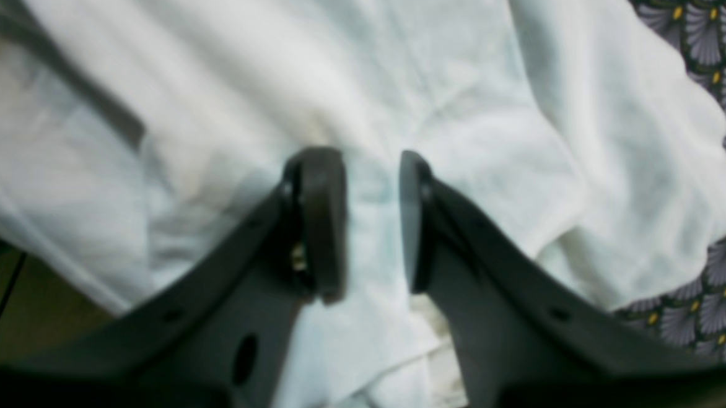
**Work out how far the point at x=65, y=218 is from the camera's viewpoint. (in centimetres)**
About 11 centimetres

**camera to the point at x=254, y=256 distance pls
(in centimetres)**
About 7 centimetres

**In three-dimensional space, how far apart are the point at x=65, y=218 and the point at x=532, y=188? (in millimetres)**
About 154 millimetres

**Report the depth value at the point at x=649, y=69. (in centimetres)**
About 12 centimetres

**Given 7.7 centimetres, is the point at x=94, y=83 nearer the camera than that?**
No

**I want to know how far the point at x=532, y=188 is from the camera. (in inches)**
About 5 inches

